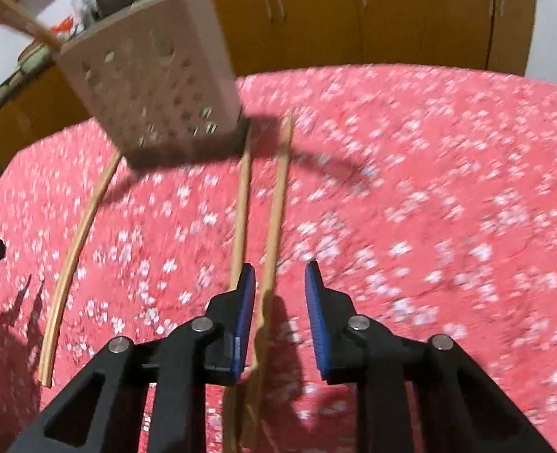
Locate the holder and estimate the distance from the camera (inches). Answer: <151, 75>, 6.5 inches
